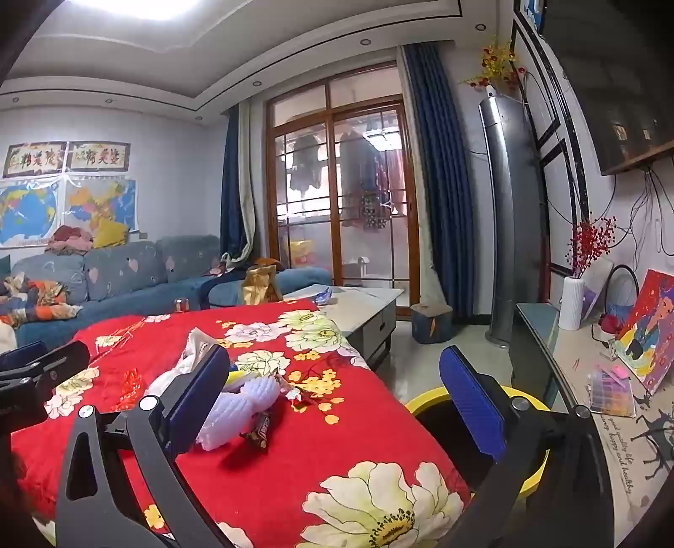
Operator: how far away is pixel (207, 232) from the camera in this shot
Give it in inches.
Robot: 129.8 in
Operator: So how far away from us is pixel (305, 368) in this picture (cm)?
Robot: 40.8 cm
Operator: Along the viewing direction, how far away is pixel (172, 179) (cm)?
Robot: 272.1 cm
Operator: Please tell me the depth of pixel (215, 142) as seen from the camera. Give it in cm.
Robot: 311.7 cm
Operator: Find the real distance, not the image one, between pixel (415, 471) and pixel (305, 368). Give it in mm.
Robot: 258 mm
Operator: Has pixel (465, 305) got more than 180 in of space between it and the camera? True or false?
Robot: False
